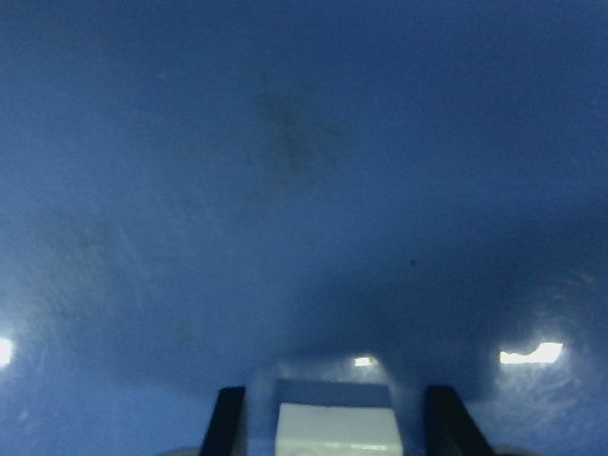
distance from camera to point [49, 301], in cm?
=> 15.4 cm
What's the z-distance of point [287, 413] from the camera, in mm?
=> 149 mm
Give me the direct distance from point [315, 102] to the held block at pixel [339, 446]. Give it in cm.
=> 8.8 cm
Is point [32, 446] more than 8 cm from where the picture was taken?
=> yep
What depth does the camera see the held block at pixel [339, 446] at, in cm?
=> 13.7 cm
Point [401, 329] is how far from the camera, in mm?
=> 151 mm
